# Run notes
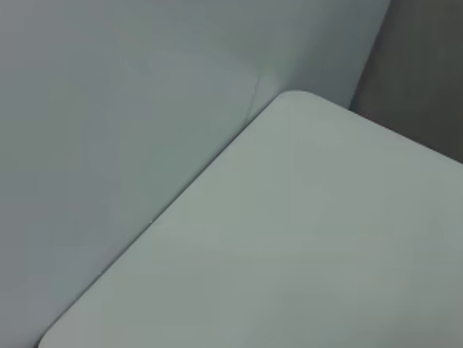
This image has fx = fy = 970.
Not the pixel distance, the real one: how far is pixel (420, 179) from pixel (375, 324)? 17.1 cm
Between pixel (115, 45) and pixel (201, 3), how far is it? 10.1 cm
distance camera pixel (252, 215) 72.6 cm
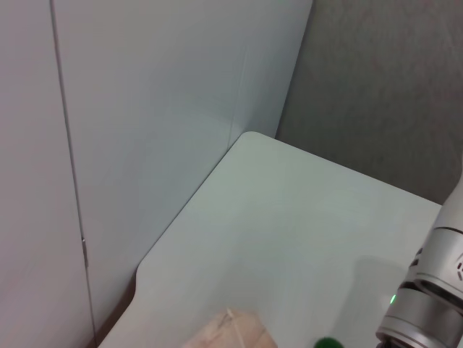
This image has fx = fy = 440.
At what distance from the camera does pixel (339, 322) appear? 56.9 cm
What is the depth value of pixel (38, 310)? 40.4 cm
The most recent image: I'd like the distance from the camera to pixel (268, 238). 65.5 cm
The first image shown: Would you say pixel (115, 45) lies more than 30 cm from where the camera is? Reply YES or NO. YES
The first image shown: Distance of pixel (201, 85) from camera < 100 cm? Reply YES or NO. YES
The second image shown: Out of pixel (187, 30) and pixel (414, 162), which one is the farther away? Pixel (414, 162)
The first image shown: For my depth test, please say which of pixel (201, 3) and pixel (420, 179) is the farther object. Pixel (420, 179)
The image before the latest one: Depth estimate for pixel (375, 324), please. 66.8 cm
